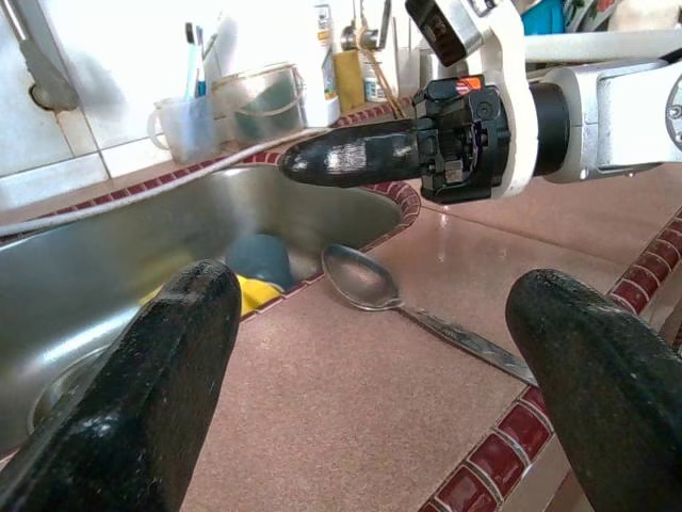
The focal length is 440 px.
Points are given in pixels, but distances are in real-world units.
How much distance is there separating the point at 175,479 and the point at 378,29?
2.464 feet

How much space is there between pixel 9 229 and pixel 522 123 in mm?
479

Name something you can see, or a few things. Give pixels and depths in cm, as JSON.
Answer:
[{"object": "spoon", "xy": [368, 285], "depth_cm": 26.8}]

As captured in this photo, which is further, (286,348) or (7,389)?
(7,389)

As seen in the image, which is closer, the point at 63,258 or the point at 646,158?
the point at 646,158

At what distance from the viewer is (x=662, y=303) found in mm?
265

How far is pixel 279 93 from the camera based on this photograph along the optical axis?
0.562 metres

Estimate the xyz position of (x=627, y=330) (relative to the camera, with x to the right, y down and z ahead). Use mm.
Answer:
(48, 13, 72)

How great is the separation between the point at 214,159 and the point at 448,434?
0.498 meters

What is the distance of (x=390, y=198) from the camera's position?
1.372ft

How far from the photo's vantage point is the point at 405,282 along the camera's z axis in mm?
269

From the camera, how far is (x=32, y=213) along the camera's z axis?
0.473m

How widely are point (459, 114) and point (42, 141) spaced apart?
50.4 cm

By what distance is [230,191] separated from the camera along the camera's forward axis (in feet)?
1.858

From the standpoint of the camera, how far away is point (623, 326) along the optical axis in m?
0.073

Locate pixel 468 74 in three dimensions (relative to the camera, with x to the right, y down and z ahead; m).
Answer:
(0.063, -0.091, 0.216)

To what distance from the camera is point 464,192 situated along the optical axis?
0.718 ft

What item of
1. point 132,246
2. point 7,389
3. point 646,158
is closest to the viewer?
point 646,158
